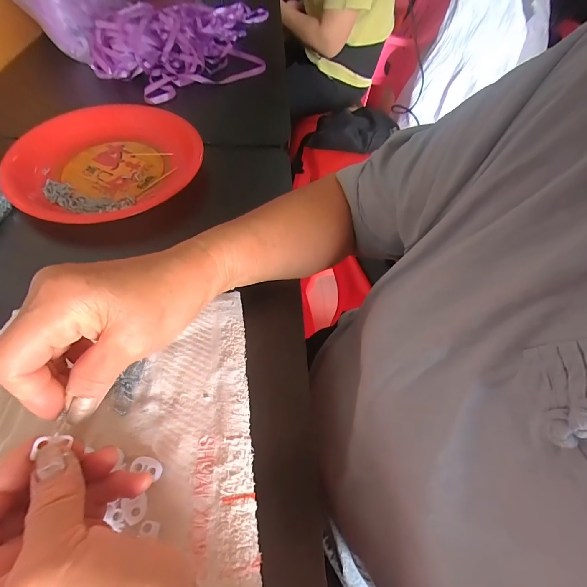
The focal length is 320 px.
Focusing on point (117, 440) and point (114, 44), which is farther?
point (114, 44)

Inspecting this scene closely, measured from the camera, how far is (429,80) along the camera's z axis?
123.9 centimetres

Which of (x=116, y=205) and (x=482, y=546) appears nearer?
(x=482, y=546)

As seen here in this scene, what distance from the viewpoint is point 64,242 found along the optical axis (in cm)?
36.3

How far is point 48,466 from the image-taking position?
162 mm

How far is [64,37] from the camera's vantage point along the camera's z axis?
52.7 centimetres

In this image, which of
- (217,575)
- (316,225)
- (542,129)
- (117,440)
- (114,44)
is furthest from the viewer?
(114,44)

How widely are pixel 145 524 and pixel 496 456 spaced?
0.716ft

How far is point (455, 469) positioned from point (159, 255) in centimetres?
22.3

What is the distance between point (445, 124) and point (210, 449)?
30.5cm

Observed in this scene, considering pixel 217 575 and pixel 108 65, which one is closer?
pixel 217 575

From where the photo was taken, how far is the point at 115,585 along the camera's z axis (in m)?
0.131

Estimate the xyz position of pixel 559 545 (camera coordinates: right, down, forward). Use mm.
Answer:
(124, 118, 158)

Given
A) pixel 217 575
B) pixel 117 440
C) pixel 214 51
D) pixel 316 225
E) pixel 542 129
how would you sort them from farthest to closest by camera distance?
1. pixel 214 51
2. pixel 316 225
3. pixel 117 440
4. pixel 217 575
5. pixel 542 129

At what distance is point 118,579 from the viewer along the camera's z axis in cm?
13.3

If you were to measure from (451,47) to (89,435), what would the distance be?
1.593 metres

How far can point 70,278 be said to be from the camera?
0.154 meters

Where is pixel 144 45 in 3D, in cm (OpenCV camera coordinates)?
(-24.4, -40.4, 50.3)

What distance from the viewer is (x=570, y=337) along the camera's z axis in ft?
0.550

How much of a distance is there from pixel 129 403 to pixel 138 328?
0.114 metres

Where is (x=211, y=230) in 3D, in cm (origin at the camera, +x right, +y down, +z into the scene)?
(-6.2, -4.7, 23.6)

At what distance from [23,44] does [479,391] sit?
0.843 metres

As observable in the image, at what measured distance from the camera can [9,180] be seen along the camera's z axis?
337 millimetres
